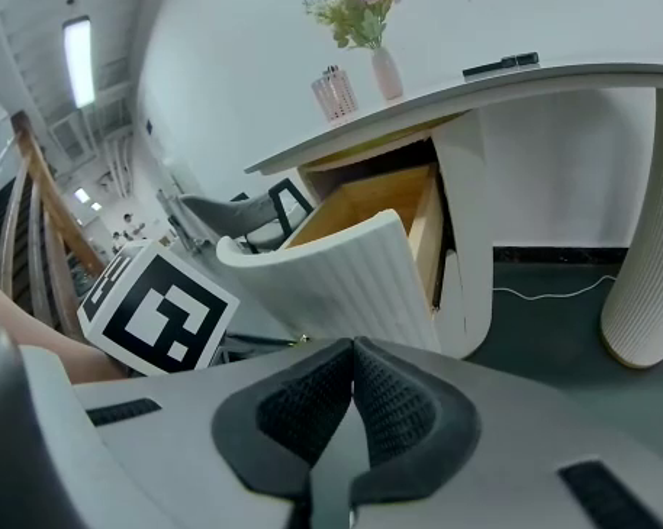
depth to point [190, 150]	185 centimeters.
point [155, 181] to point [534, 207] straight line	528 centimeters.
point [155, 181]/point [412, 386] farther from lens	Point [155, 181].
point [289, 93] depth estimate	85 centimeters.
point [531, 168] camera distance	51 centimeters.
point [190, 150] to point [289, 93] straight line	162 centimeters.
depth reading for point [534, 207]	58 centimeters.
point [338, 206] camera distance	45 centimeters.
